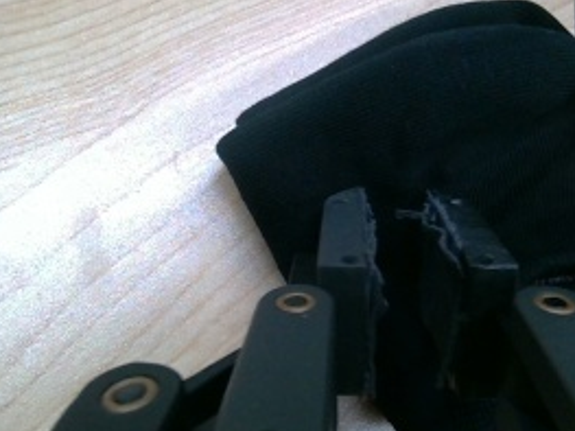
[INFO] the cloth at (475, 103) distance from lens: 9.3 cm
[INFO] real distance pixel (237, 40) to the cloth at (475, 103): 6.3 cm
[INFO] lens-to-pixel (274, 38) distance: 12.6 cm
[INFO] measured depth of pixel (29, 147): 11.0 cm
